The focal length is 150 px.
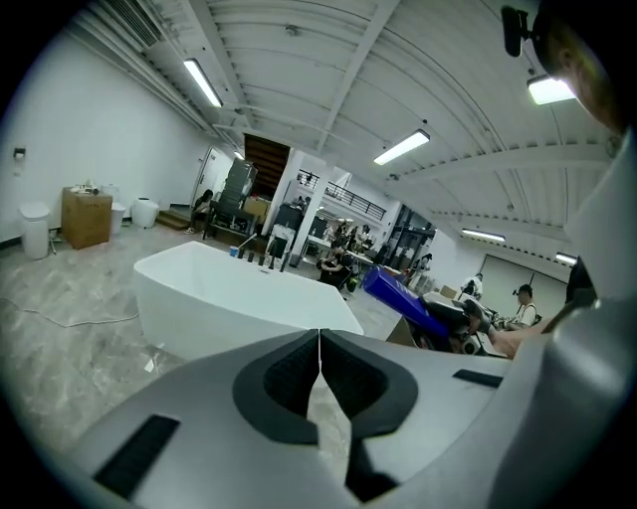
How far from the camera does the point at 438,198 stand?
111.75 inches

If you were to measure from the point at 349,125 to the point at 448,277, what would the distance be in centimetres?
552.8

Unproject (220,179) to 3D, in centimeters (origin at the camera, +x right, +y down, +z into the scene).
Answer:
(-351.8, -282.1, 466.6)

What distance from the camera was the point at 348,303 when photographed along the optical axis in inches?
102.55

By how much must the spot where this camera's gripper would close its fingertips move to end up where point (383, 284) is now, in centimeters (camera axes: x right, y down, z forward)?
(8.7, -1.2, 8.8)

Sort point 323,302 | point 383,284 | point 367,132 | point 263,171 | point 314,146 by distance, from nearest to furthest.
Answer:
point 383,284
point 323,302
point 367,132
point 314,146
point 263,171

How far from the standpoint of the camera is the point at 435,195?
9.135ft

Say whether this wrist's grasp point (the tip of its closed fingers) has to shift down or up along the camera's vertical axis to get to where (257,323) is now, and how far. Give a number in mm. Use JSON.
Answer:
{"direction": "down", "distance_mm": 286}

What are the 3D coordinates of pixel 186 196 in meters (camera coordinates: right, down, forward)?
(-3.763, -1.732, 3.418)

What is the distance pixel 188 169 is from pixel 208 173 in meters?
0.949

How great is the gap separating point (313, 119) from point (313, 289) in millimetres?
2801

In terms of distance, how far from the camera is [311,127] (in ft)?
7.866

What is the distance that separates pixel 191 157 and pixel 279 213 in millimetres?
2969

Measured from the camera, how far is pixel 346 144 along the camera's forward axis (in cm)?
259.3

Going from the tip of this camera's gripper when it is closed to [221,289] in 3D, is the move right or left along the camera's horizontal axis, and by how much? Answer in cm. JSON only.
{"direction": "left", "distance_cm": 54.1}

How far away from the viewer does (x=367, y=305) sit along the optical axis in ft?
9.235

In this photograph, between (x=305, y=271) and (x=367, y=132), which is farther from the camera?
(x=305, y=271)

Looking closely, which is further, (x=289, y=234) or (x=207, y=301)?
(x=289, y=234)

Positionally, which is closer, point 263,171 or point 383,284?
point 383,284

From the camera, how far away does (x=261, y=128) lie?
9.097ft

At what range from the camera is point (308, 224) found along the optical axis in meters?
3.381

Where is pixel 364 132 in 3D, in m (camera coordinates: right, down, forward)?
(0.813, -2.048, 2.024)

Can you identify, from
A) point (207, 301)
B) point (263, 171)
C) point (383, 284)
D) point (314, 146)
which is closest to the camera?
point (383, 284)

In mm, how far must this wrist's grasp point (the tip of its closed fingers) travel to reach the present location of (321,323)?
814

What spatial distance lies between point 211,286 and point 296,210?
10.060 ft

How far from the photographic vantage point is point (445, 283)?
4.317m

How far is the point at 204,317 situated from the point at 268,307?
1.123 feet
